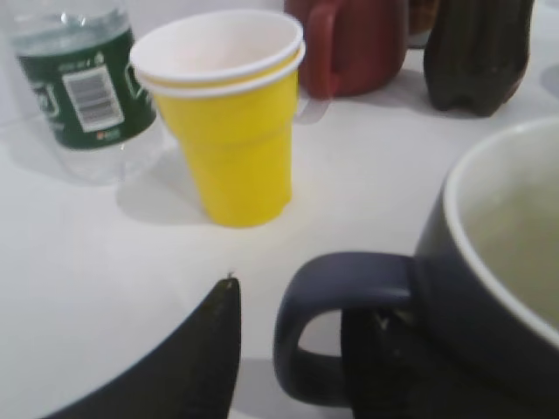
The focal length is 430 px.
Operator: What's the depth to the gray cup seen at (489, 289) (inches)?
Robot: 3.0 in.
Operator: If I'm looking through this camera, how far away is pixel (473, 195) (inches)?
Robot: 4.2 in.
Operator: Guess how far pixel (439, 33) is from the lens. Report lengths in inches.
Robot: 10.1 in.
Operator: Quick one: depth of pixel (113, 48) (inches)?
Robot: 8.3 in.
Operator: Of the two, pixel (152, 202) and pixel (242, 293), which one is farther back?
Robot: Pixel (152, 202).
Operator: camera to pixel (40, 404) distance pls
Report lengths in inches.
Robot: 5.9 in.
